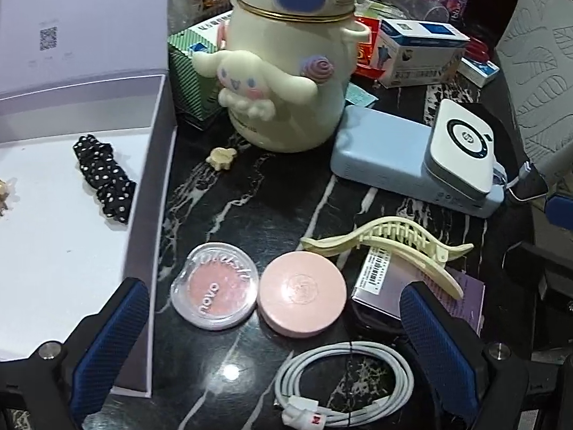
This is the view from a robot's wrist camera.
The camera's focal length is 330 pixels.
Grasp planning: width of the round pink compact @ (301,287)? Roughly 5.0 centimeters.
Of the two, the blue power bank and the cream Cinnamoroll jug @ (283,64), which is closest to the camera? The cream Cinnamoroll jug.
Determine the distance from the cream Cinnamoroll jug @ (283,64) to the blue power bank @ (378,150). Roughly 10.1 centimeters.
